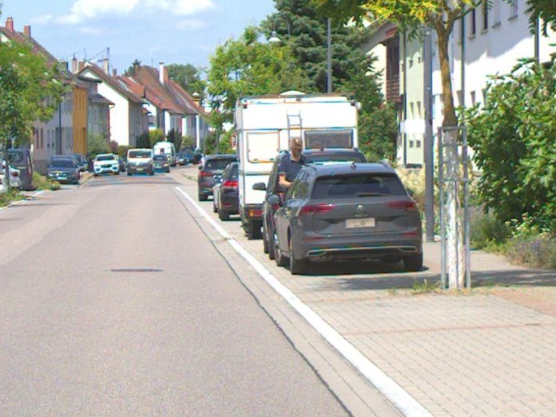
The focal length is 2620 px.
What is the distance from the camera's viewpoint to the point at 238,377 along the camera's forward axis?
1877 cm

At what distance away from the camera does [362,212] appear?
33.8 m

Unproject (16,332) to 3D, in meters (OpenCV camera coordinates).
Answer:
(-2.35, 1.11, 23.49)

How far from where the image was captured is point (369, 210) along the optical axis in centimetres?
3382

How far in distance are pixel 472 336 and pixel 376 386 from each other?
416 cm

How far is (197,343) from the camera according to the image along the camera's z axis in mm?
22274

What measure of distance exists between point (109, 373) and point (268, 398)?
2.28 m

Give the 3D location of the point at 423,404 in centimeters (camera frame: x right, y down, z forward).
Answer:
(91, 122, 1650)

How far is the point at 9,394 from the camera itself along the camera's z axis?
1730 centimetres

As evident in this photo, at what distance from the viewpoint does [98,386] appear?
1799 cm

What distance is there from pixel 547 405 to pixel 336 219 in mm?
17805

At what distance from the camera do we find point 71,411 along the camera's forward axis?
53.1 ft

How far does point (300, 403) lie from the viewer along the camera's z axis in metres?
16.8

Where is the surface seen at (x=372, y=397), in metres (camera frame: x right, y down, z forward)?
(0.62, 1.23, 17.21)

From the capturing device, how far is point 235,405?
16488 millimetres
